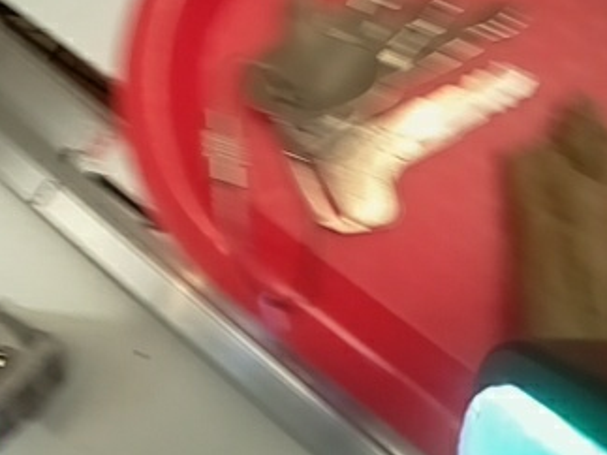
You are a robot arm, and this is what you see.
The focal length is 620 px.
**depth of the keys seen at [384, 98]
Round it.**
6 in

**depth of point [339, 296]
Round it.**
6 in

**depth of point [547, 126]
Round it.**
6 in

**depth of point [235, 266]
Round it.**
6 in

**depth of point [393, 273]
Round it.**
6 in

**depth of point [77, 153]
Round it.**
6 in

